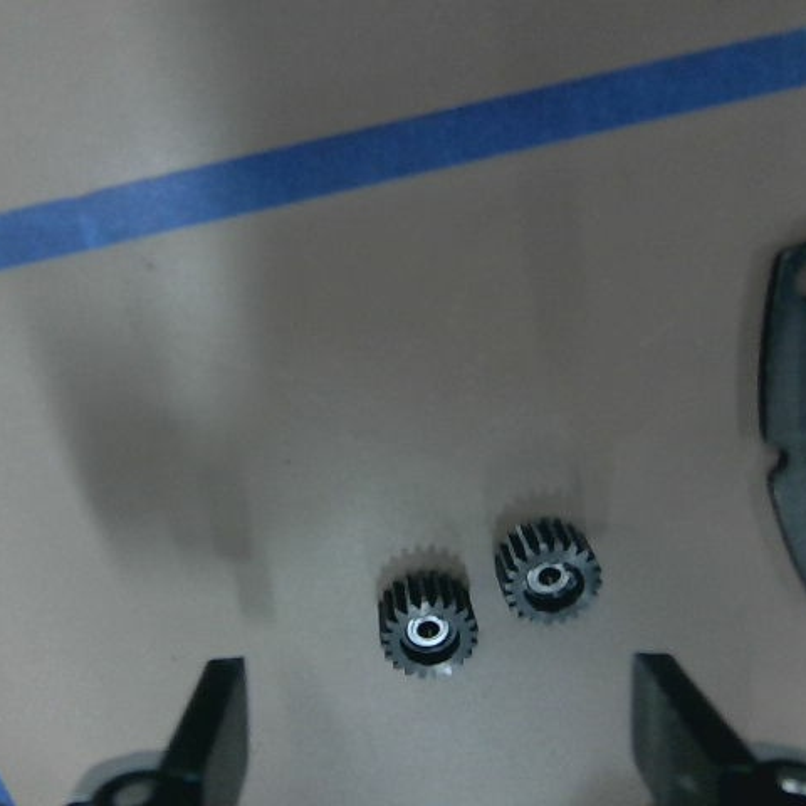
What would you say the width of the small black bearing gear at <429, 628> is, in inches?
0.8 in
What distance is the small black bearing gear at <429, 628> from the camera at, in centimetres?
17.6 cm
